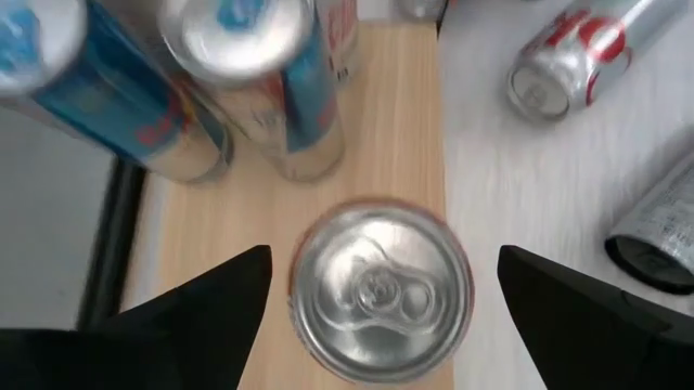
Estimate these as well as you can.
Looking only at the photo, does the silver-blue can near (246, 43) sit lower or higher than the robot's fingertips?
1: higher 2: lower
1: higher

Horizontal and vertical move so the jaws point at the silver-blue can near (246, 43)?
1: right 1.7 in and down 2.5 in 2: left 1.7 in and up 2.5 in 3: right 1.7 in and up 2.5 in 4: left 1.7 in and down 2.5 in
2: left 1.7 in and up 2.5 in

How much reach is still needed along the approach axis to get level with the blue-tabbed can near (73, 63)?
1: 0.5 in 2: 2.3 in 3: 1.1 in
3: 1.1 in

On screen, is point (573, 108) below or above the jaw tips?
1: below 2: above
2: above

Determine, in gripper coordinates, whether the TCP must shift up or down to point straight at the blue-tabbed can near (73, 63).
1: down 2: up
2: up

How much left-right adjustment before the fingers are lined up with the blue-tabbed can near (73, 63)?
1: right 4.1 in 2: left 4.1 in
2: left 4.1 in

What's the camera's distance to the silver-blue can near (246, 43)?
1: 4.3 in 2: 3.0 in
1: 4.3 in

